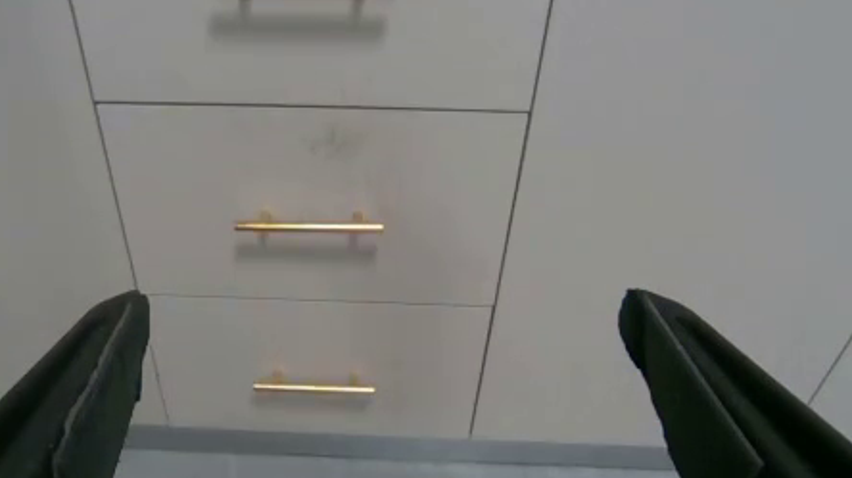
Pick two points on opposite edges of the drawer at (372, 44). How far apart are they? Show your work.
True size ≈ 39.5 cm
Endpoints: (83, 44), (540, 44)
Size in pixels = 540 - 83 = 457 px
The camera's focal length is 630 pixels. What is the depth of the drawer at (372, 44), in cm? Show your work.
Distance = focal length · true size / size in pixels = 630 · 39.5 / 457 = 54.5 cm
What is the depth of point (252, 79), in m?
0.559
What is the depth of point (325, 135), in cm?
59.2
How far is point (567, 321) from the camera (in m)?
0.723
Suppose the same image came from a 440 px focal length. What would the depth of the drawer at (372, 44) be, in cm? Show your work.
Distance = focal length · true size / size in pixels = 440 · 39.5 / 457 = 38.0 cm
